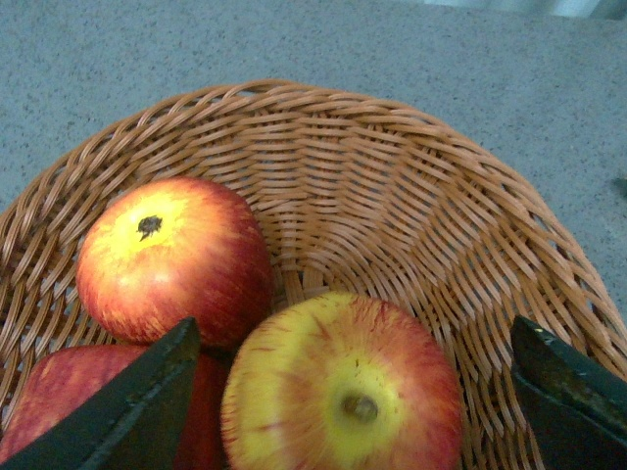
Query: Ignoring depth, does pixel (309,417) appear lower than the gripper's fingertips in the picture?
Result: yes
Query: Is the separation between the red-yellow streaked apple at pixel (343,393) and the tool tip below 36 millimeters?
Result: yes
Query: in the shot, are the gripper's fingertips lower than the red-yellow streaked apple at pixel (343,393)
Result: no
